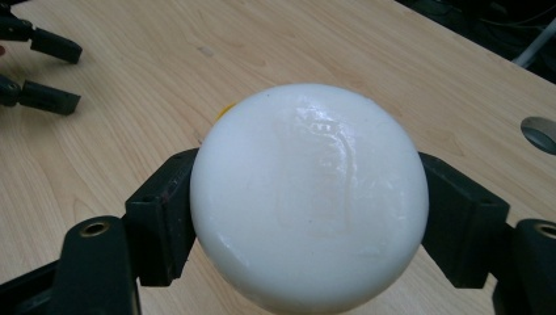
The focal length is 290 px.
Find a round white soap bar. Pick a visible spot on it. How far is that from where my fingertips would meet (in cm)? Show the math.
Where the fingertips would meet: pixel (299, 179), depth ≈ 11.2 cm
Round white soap bar: pixel (310, 196), depth ≈ 7.2 cm
Ahead = object depth − fingertip depth = 7.2 − 11.2 = -4.0 cm
Right of the fingertips ≈ -0.1 cm
Down from the fingertips ≈ 0.1 cm
Total distance = √(ahead² + right² + down²) = √((-4.0)² + (-0.1)² + 0.1²) = 4.0 cm
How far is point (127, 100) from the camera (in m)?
0.29
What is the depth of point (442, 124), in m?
0.28
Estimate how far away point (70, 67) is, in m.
0.31
